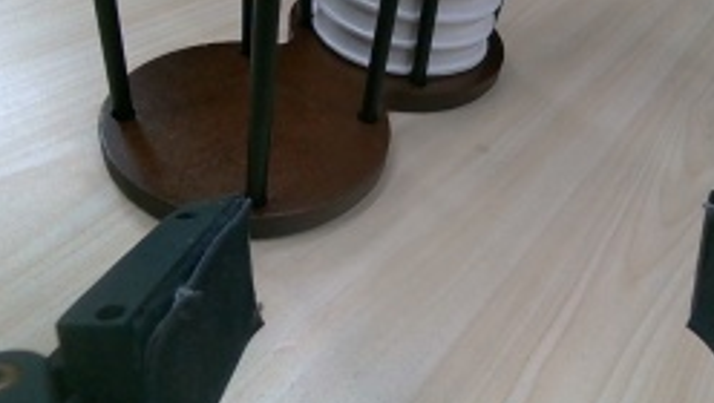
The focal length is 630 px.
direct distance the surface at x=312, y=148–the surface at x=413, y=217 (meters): 0.05
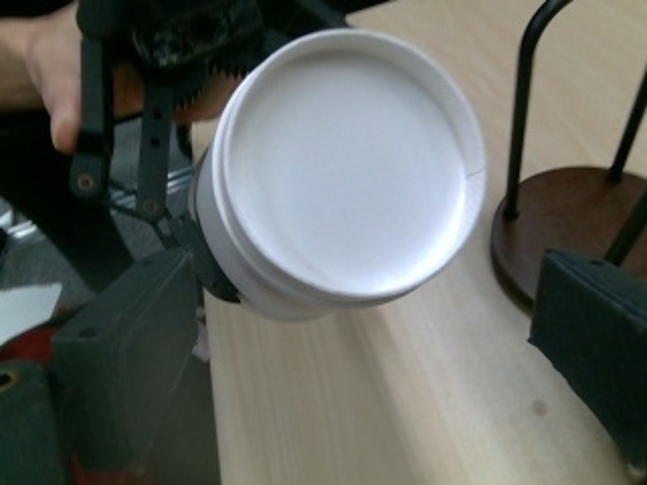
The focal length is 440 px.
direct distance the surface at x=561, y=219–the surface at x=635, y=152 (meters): 0.08
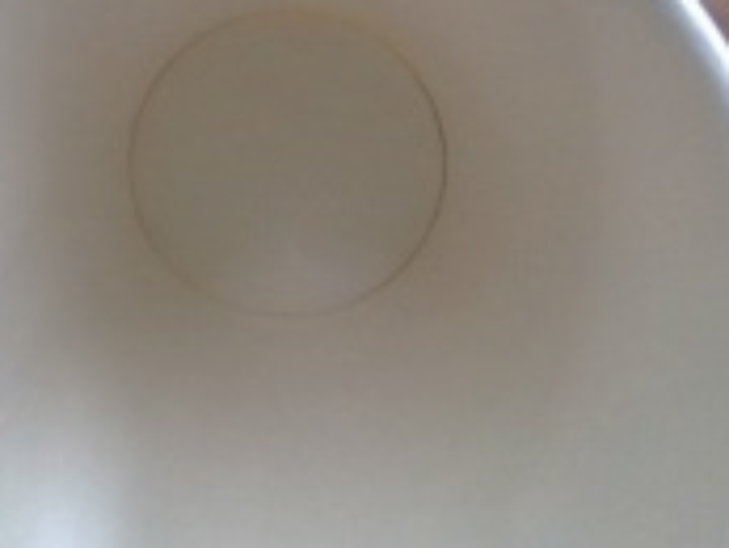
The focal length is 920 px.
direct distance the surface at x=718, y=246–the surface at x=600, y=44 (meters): 0.02
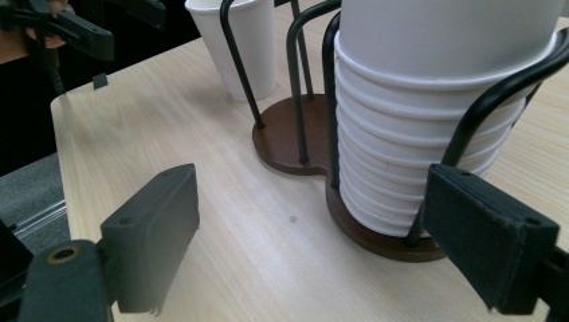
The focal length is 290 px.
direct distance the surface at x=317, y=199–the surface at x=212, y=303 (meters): 0.10
